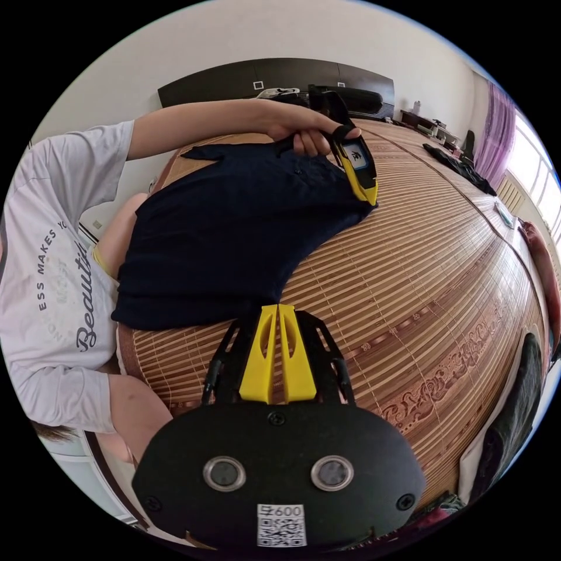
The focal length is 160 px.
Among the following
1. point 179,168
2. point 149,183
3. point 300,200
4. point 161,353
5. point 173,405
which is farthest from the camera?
point 149,183

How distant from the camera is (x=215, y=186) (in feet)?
1.381

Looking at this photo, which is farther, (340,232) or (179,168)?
(179,168)

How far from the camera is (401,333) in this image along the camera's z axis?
198mm

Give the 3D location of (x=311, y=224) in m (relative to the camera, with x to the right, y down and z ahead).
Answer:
(0.061, -0.125, 0.308)

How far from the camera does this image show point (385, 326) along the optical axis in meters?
0.211

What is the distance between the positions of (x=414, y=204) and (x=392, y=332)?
36.8cm

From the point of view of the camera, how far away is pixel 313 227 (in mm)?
304

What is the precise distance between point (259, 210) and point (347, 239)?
0.203 m

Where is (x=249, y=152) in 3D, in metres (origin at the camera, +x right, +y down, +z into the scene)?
(-0.128, -0.546, 0.531)

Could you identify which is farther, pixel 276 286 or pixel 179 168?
pixel 179 168

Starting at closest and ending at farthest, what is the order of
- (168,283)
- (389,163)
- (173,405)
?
1. (173,405)
2. (168,283)
3. (389,163)

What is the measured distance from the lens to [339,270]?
0.262 metres

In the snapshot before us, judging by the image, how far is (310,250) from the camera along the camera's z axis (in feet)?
0.921

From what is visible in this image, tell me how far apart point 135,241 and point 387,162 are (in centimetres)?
90.2

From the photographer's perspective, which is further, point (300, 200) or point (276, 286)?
point (300, 200)

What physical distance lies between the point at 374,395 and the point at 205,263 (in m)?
0.345

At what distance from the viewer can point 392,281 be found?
0.240m

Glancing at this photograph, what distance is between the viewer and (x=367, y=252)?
0.270m

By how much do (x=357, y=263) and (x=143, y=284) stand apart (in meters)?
0.445

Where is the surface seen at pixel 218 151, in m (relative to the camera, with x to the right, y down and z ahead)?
(-0.303, -0.665, 0.608)

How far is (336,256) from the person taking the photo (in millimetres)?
274

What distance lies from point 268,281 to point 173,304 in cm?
18.3
